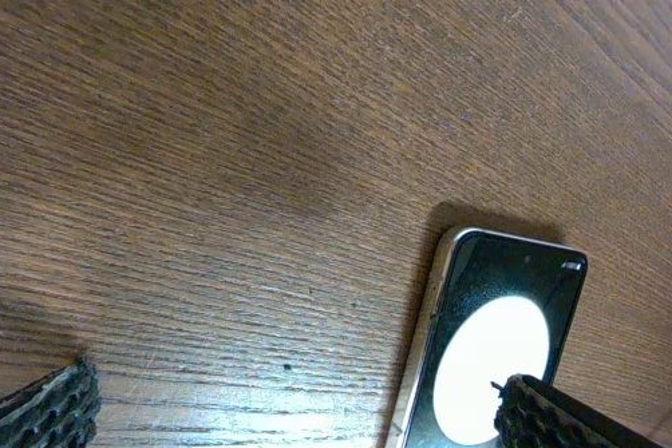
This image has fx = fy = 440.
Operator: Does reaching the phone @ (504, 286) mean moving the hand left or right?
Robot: right
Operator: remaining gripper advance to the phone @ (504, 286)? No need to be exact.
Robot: ~55 mm
